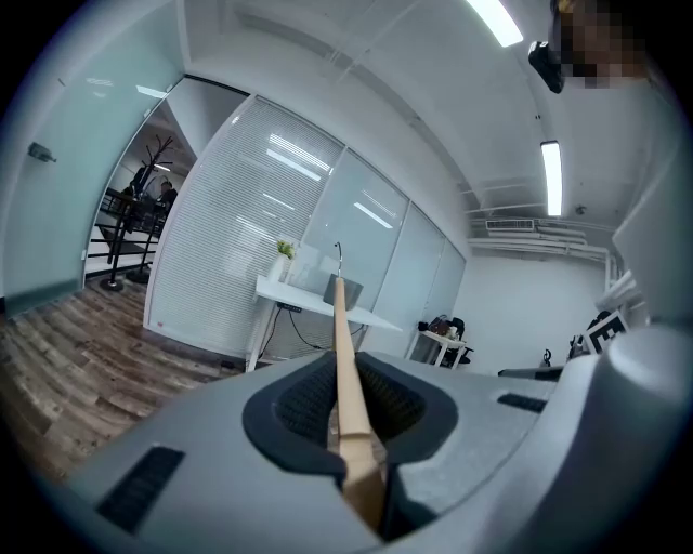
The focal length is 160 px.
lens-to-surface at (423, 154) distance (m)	2.19
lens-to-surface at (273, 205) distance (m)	1.28
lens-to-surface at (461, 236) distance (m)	3.02
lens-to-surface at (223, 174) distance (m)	1.04
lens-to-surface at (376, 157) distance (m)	1.74
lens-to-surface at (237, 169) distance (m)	1.09
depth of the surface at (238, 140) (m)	1.04
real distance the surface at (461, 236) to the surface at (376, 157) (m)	2.51
